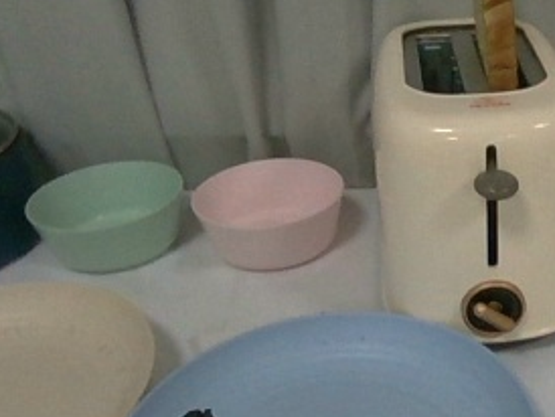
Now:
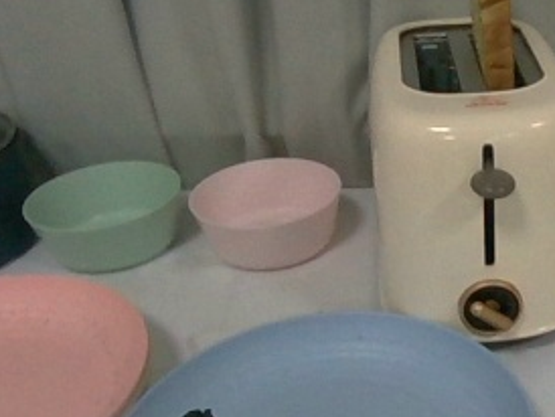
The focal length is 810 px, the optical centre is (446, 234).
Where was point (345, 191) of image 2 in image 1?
[347, 191]
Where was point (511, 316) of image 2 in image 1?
[514, 317]
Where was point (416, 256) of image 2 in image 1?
[418, 257]
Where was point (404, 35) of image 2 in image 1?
[407, 35]
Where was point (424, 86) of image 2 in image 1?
[427, 86]
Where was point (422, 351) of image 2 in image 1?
[424, 352]
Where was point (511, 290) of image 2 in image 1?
[514, 291]
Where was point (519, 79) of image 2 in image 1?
[522, 80]
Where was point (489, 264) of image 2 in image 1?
[492, 265]
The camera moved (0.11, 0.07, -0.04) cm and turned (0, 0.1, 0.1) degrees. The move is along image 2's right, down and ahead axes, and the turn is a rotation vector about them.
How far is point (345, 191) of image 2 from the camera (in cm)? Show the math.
In image 1: (347, 191)
Lens distortion: small
With the camera's turn undone = (347, 191) rotated by (0, -0.1, -0.1) degrees = (345, 191)
Disparity in x = 345 - 345 = 0 px, too small to triangulate
Depth by eye ~ 73.0 cm
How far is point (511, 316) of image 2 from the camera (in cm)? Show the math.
In image 1: (514, 317)
Lens distortion: small
With the camera's turn undone = (514, 317) rotated by (0, -0.1, -0.1) degrees = (513, 317)
Disparity in x = 513 - 511 = 2 px, too small to triangulate
Depth by eye ~ 50.5 cm
